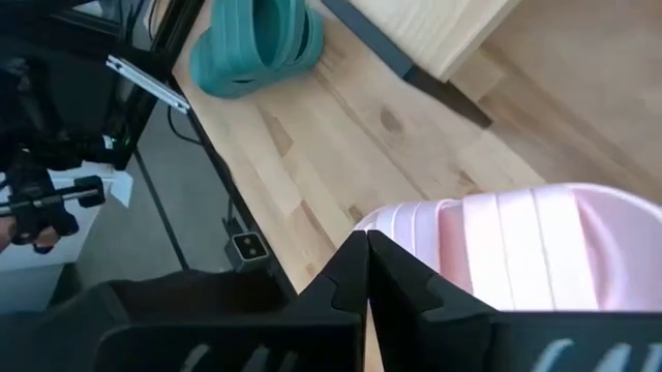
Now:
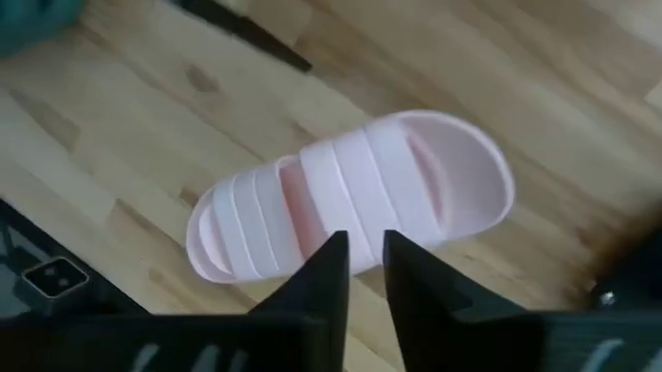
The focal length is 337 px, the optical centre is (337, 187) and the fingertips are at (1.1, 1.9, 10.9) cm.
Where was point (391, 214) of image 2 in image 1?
[544, 278]
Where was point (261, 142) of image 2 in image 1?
[427, 181]
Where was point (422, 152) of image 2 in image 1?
[595, 229]
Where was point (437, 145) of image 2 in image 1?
[615, 225]
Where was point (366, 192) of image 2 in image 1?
[521, 251]
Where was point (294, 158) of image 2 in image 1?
[456, 202]
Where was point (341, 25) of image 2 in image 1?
[531, 88]
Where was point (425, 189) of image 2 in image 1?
[590, 268]
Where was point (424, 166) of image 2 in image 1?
[594, 244]
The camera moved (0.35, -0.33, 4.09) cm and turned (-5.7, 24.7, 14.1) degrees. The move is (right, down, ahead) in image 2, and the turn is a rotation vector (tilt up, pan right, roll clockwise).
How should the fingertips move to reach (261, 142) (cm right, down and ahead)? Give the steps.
Match in image 1: (427, 181)
Lens distortion: small, but the parallax is too slight for a reliable depth
Estimated depth: about 32.2 cm
Right of the camera = (x - centre x) * depth / focal length = (261 - 337) * 32.2 / 337 = -7.3 cm
Down from the camera = (y - centre y) * depth / focal length = (142 - 187) * 32.2 / 337 = -4.3 cm
From the fingertips = (right, down, depth) - fingertips = (-7.3, -4.3, 32.2) - (1.1, 1.9, 10.9) = (-8.4, -6.2, 21.3) cm
Would closing now pinch that exact spot? no
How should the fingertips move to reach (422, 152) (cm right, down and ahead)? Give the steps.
Match in image 1: (595, 229)
Lens distortion: small, but the parallax is too slight for a reliable depth
Estimated depth: about 24.4 cm
Right of the camera = (x - centre x) * depth / focal length = (422 - 337) * 24.4 / 337 = 6.2 cm
Down from the camera = (y - centre y) * depth / focal length = (152 - 187) * 24.4 / 337 = -2.5 cm
From the fingertips = (right, down, depth) - fingertips = (6.2, -2.5, 24.4) - (1.1, 1.9, 10.9) = (5.1, -4.4, 13.5) cm
Would closing now pinch that exact spot? no
